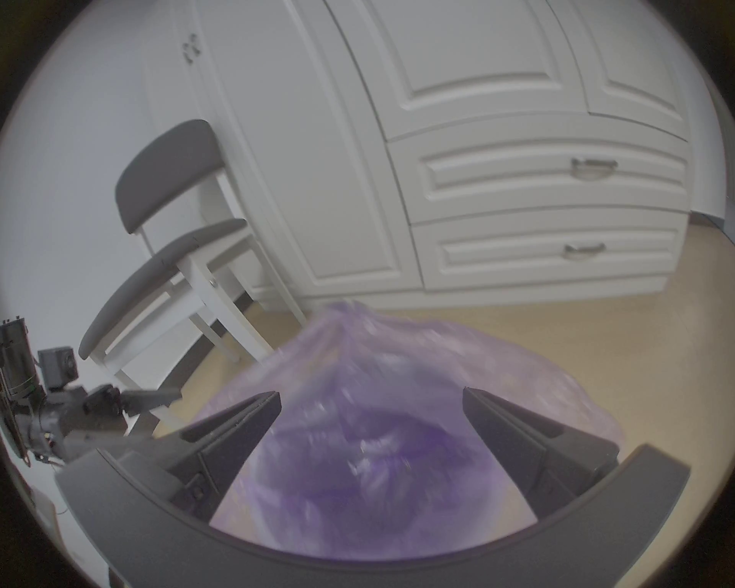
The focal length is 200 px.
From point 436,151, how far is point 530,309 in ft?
1.455

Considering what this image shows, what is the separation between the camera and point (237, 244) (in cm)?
50.5

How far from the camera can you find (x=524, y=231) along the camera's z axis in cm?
33.7

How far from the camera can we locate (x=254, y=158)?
41.4 cm

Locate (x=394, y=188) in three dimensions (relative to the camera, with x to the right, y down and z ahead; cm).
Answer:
(5.7, -21.9, 38.0)

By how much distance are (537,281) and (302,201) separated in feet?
2.032

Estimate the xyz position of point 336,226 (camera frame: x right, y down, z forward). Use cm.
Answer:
(-7.8, -17.3, 48.6)

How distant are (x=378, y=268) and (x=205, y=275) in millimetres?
403

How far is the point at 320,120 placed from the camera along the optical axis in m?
0.322

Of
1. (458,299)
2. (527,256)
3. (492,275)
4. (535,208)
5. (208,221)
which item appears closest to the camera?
(535,208)

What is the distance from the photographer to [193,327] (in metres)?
0.774

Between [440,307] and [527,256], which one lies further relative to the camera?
[440,307]

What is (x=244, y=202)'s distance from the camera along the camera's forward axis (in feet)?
1.696

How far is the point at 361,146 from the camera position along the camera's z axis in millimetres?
340

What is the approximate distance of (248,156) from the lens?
0.413 meters

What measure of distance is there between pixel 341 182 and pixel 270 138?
0.219 meters

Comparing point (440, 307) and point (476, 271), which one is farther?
point (440, 307)

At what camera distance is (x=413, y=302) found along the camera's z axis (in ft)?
1.908

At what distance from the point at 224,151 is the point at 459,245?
69.1 cm

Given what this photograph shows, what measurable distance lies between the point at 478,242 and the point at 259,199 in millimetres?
588

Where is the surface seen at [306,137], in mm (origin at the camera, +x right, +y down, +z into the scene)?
(-133, -343, 354)

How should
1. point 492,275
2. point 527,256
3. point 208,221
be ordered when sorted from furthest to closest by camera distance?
point 208,221
point 492,275
point 527,256

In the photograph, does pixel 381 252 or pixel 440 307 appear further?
pixel 440 307
